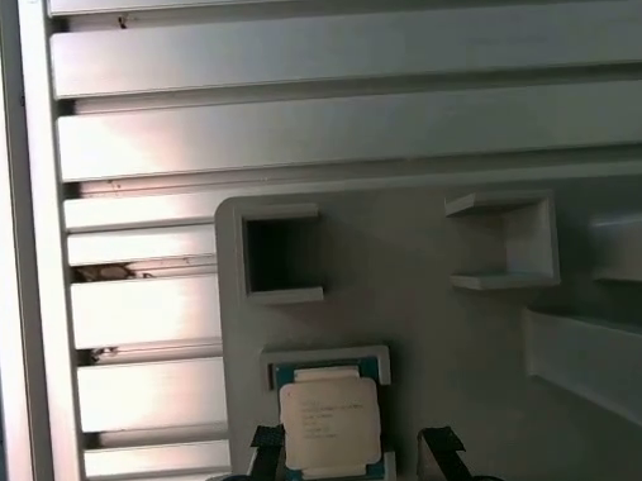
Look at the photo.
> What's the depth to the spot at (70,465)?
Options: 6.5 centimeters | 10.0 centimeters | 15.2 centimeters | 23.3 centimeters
23.3 centimeters
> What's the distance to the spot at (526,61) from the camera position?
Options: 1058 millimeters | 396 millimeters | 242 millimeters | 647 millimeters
242 millimeters
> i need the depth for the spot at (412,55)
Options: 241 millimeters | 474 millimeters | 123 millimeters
241 millimeters
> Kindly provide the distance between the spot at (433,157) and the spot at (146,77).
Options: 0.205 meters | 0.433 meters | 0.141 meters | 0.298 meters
0.141 meters
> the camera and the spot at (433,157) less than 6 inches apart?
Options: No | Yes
No
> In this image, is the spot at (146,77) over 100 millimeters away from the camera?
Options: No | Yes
Yes
